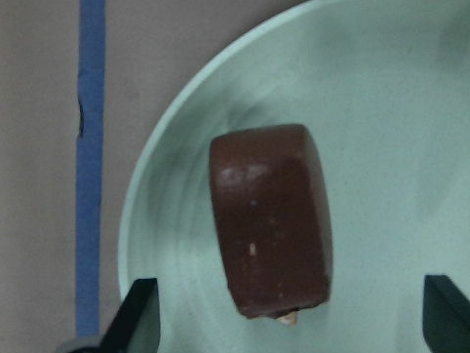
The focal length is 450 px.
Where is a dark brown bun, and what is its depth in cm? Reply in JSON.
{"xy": [270, 232], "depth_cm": 13.6}
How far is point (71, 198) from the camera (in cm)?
18.2
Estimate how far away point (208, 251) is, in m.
0.181
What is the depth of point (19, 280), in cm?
19.0
